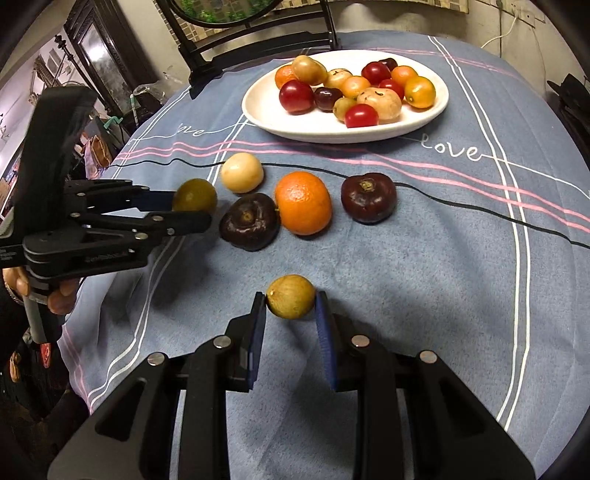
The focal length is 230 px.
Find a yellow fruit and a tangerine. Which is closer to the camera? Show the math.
Yellow fruit: pixel (291, 294), depth ≈ 11.5 cm
Tangerine: pixel (302, 197), depth ≈ 14.1 cm
Compare the depths: 11.5 < 14.1
Closer: yellow fruit
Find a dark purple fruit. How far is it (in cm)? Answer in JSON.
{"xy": [250, 224], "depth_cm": 16.5}
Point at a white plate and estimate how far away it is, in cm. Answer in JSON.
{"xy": [261, 95], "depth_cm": 26.4}
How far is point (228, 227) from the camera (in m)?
0.170
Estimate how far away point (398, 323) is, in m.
0.119
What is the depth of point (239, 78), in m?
0.370
